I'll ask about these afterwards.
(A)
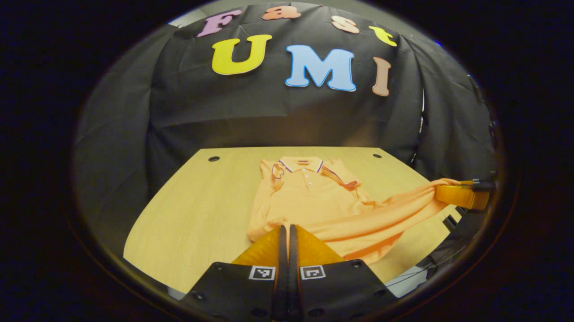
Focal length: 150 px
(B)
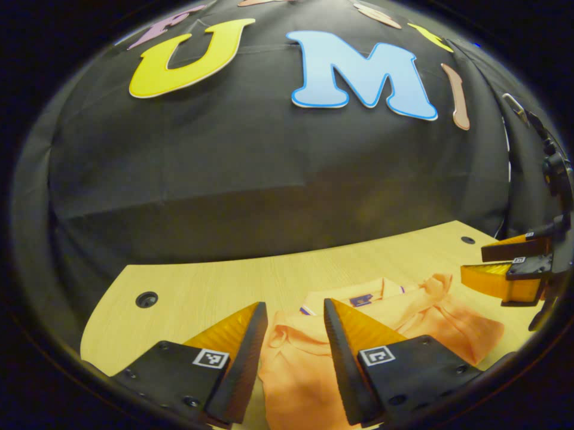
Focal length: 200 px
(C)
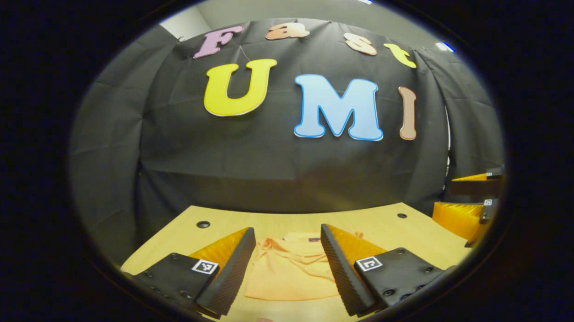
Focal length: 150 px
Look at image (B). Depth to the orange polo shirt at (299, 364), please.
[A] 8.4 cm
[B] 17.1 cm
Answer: B
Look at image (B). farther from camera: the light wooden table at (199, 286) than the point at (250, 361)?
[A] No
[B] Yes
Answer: B
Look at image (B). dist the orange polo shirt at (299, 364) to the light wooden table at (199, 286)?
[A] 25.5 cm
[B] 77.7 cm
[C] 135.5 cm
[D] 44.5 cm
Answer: A
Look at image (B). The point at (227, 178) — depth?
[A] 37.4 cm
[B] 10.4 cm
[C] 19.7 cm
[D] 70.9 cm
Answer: A
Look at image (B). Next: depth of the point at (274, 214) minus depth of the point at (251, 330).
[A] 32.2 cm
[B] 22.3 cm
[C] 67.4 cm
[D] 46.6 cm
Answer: A
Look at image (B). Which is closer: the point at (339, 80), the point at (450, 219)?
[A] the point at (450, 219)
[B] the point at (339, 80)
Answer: B
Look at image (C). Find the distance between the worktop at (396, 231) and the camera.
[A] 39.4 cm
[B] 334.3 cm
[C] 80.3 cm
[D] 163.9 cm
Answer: A
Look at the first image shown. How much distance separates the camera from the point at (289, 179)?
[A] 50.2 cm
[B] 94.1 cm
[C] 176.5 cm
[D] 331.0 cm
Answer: A
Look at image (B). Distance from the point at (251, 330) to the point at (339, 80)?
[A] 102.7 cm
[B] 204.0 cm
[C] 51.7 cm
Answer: C
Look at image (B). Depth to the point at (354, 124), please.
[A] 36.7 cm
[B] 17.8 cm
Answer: A
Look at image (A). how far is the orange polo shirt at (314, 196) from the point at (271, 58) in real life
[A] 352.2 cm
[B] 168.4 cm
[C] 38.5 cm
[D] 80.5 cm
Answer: D
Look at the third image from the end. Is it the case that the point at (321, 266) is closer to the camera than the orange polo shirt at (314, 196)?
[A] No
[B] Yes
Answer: B
